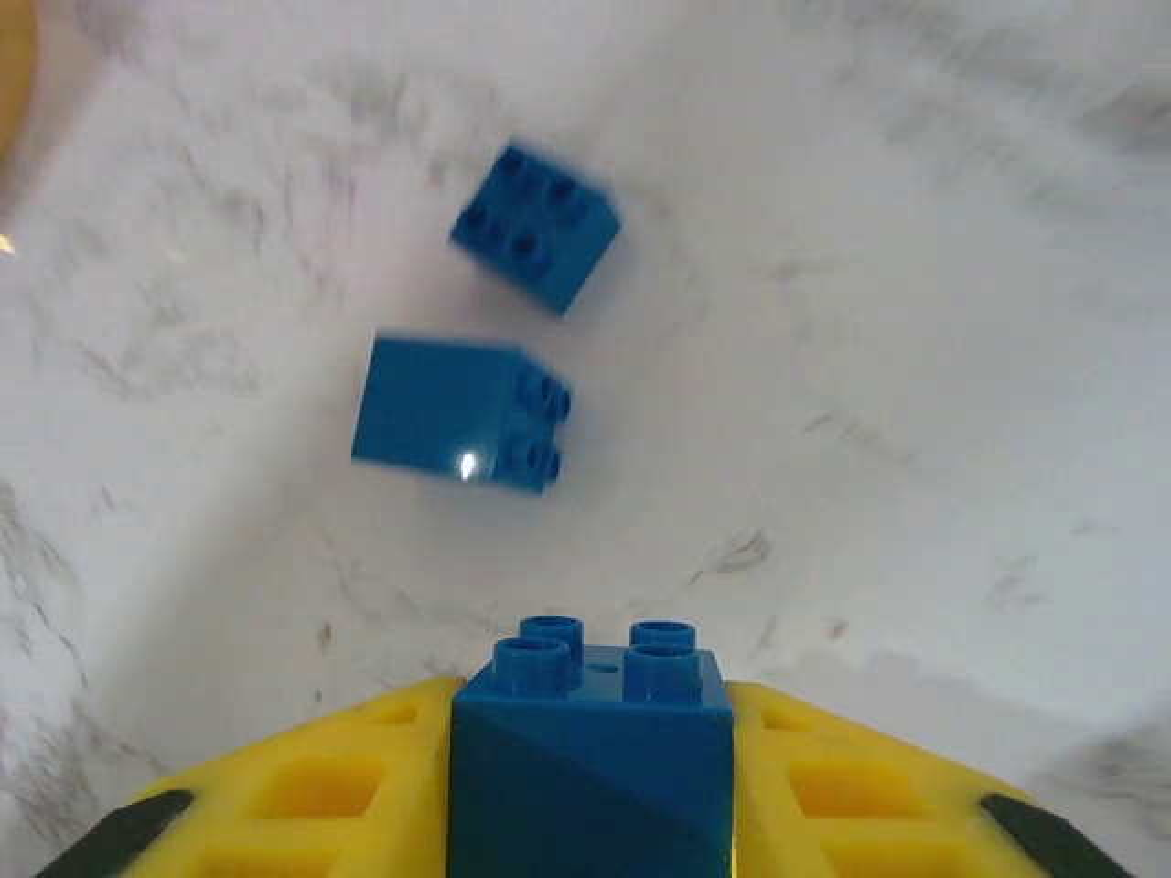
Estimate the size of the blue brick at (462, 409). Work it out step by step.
Physical span ≈ 4.8 cm
Edge pixels: (365, 392), (558, 426)
Span in the image = √((558 − 365)² + (426 − 392)²) = 196 px
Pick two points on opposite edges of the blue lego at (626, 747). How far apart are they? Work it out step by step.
Physical span ≈ 3.0 cm
Edge pixels: (452, 747), (732, 747)
Span in the image = 732 − 452 = 280 px
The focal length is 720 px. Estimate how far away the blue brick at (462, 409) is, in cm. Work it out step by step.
Distance = focal length × physical span / span in the image = 720 × 4.8 / 196 = 17.6 cm
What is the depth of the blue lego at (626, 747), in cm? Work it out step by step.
Distance = focal length × physical span / span in the image = 720 × 3.0 / 280 = 7.7 cm
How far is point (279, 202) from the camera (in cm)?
22.8
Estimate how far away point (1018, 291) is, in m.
0.164
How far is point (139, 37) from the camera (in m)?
0.258
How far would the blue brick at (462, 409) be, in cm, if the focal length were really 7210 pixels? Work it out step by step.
Distance = focal length × physical span / span in the image = 7210 × 4.8 / 196 = 176.6 cm
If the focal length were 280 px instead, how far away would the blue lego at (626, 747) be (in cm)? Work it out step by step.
Distance = focal length × physical span / span in the image = 280 × 3.0 / 280 = 3.0 cm
